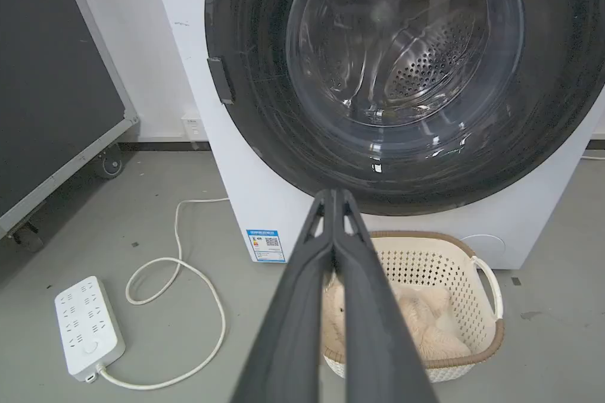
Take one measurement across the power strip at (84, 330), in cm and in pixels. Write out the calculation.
Physical span ≈ 10.9 cm
Endpoints: (61, 339), (115, 320)
Apparent span = √((115 - 61)² + (339 - 320)²) = 57 px
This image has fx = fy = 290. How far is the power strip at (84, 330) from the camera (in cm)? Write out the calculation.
Depth = focal length × physical span / apparent span = 290 × 10.9 / 57 = 55.5 cm
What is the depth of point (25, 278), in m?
0.697
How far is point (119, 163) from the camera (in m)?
1.055
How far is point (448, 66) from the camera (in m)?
0.432
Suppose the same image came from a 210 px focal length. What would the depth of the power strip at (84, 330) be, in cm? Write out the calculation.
Depth = focal length × physical span / apparent span = 210 × 10.9 / 57 = 40.2 cm
